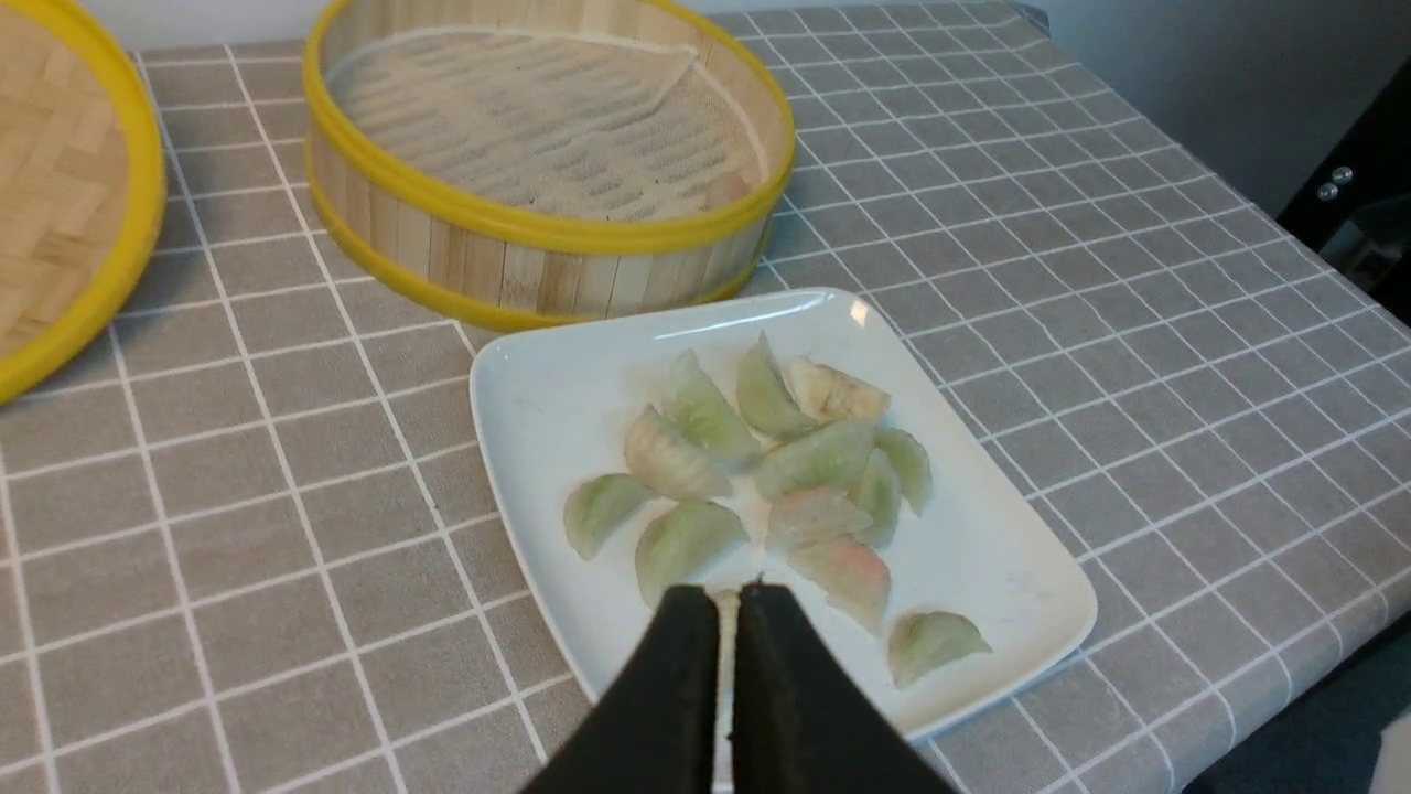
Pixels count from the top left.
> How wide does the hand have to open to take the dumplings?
Measured across, the dumplings comes to 1.1 inches.
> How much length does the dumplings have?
Lengthwise, the dumplings comes in at around 1.9 inches.
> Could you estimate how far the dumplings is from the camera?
From where the picture was taken, the dumplings is about 16.0 inches away.
